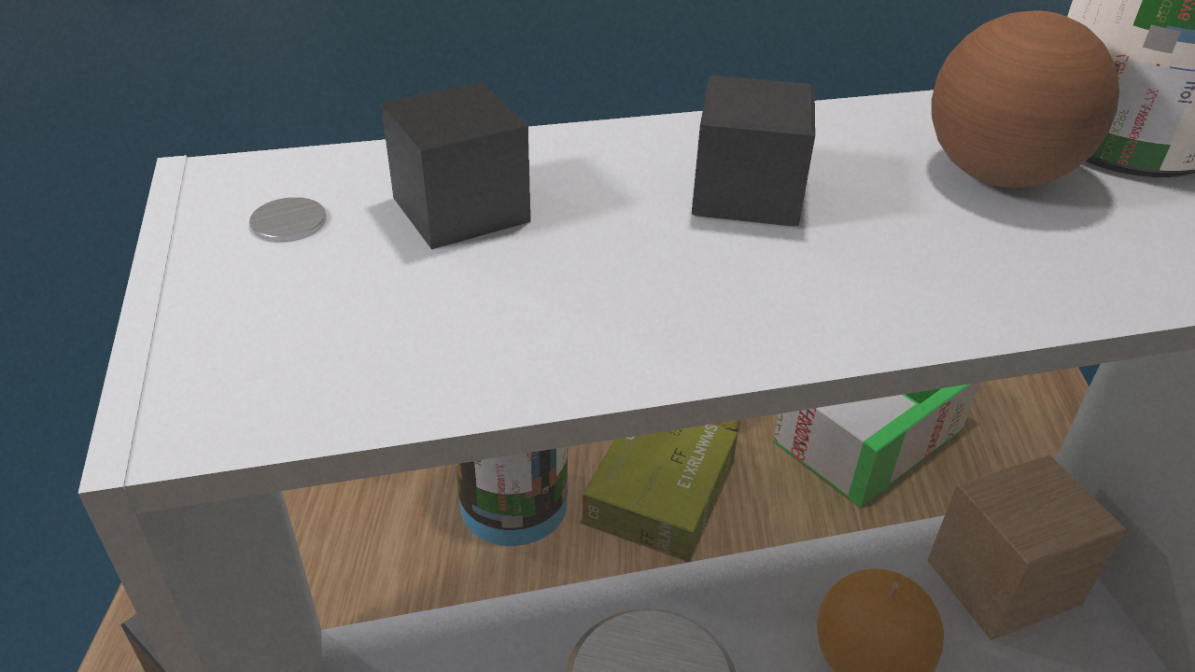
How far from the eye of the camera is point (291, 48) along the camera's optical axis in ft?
8.802

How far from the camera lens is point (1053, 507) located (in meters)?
0.506

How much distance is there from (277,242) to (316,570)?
31.9 cm

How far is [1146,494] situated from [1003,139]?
0.994 feet

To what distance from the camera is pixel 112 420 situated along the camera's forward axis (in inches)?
9.19

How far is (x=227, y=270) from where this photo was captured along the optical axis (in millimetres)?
283

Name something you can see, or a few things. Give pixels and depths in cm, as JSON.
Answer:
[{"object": "coin", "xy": [288, 219], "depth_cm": 30.1}, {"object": "box", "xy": [660, 486], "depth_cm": 57.7}]

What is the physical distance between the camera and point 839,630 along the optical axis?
47.3 centimetres

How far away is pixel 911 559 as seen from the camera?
1.842ft

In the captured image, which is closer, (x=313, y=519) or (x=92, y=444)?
(x=92, y=444)

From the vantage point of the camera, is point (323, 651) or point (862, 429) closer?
point (323, 651)

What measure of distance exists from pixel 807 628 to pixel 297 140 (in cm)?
203.4

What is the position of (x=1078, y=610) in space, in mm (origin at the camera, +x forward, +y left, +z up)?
(536, -270, -154)

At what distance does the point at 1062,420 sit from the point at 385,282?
1.819ft

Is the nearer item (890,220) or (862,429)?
(890,220)

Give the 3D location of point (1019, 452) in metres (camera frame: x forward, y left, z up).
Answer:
(0.644, -0.284, -0.078)

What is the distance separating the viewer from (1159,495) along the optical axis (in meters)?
0.499

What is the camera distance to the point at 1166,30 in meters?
0.304
